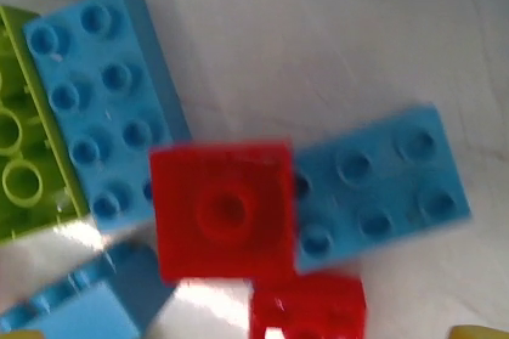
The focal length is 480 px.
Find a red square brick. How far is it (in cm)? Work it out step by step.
Position in the image: (221, 212)
Edge pixels: (155, 215), (296, 209)
Apparent size = √((296 − 155)² + (215 − 209)²) = 141 px
Actual size ≈ 3.3 cm
Depth = focal length × actual size ÷ apparent size = 480 × 3.3 ÷ 141 = 11.2 cm
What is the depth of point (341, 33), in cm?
13.7
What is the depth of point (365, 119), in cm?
14.0
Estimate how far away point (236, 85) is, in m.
0.145
